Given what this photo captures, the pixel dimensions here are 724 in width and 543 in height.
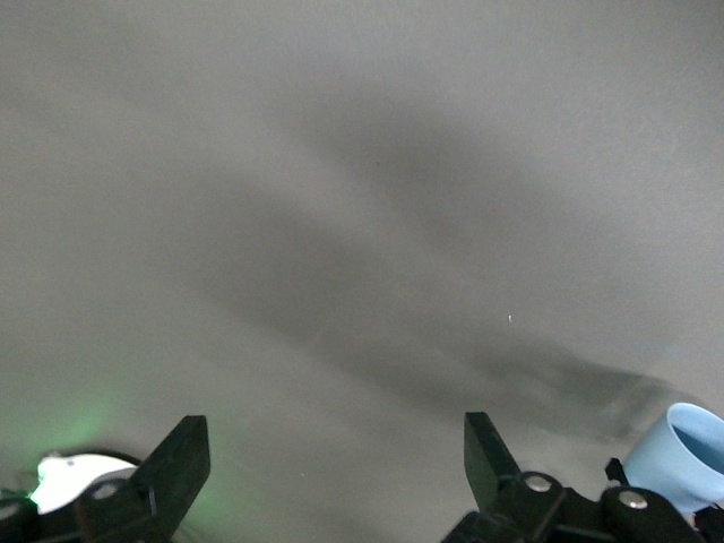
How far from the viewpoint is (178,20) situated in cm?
29.0

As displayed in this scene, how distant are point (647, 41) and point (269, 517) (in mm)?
684

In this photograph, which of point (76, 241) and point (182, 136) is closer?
point (182, 136)

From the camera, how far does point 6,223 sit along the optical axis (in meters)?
0.39

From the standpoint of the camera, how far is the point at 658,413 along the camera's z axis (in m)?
0.46

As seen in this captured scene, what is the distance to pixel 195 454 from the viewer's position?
140 millimetres

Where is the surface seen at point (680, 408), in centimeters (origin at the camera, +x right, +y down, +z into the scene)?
(29.6, 12.5, 40.9)

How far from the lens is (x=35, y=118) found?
1.089ft

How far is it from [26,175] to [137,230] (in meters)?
0.09

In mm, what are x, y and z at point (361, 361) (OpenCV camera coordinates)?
(-4, 87, 448)

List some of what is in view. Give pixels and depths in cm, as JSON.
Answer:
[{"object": "cup", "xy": [681, 458], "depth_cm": 37.4}]

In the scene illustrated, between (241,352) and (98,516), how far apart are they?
0.36 m

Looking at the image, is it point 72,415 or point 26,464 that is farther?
point 26,464

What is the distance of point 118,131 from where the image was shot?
1.095 feet

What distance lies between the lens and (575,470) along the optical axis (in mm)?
524

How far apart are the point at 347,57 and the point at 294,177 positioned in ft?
0.32

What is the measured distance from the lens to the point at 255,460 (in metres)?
0.55

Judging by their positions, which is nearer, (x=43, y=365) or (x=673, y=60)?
(x=673, y=60)
